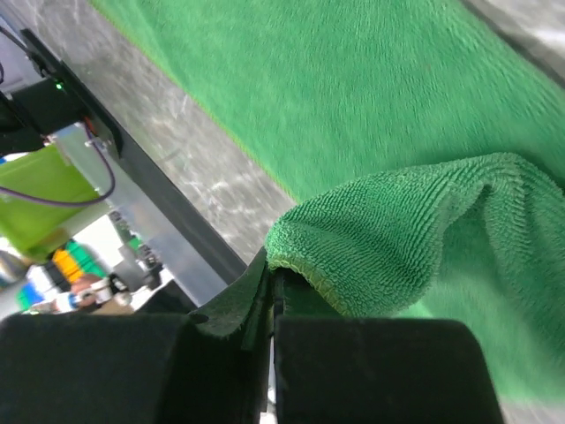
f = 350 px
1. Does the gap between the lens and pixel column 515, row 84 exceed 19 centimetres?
No.
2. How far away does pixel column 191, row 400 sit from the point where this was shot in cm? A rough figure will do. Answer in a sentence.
The distance from the camera to pixel column 191, row 400 is 4 centimetres.
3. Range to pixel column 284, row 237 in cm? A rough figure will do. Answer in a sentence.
From the look of it, pixel column 284, row 237 is 12 centimetres from the camera.
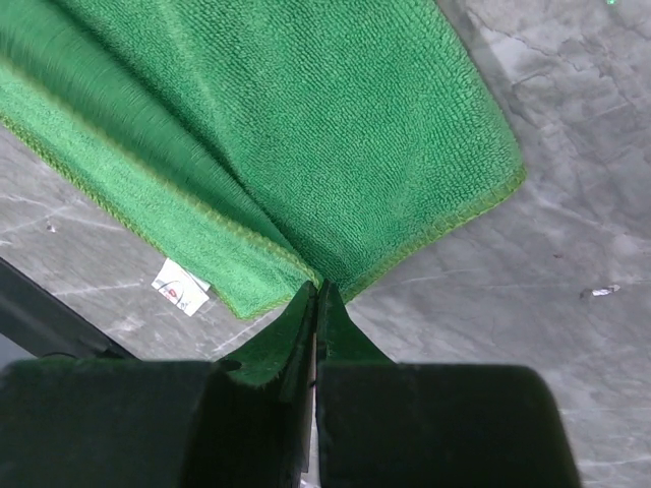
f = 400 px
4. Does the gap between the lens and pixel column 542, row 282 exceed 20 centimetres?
No.
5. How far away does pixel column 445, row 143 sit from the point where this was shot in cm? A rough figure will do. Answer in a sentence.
The distance from the camera to pixel column 445, row 143 is 11 centimetres.
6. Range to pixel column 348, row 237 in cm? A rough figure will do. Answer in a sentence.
From the look of it, pixel column 348, row 237 is 15 centimetres from the camera.
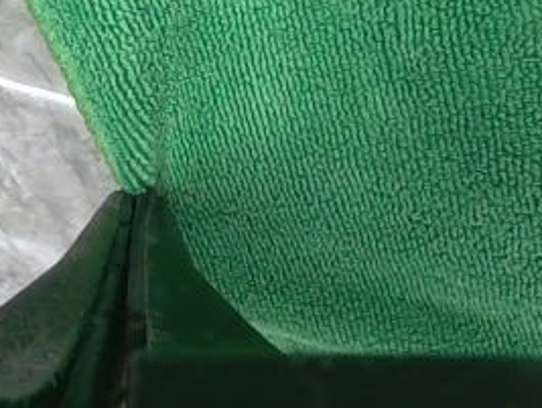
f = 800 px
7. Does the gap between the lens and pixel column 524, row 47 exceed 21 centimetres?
No.
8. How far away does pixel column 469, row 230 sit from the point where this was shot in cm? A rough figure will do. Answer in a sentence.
The distance from the camera to pixel column 469, row 230 is 14 centimetres.
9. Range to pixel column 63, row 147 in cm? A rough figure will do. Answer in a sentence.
From the look of it, pixel column 63, row 147 is 16 centimetres from the camera.
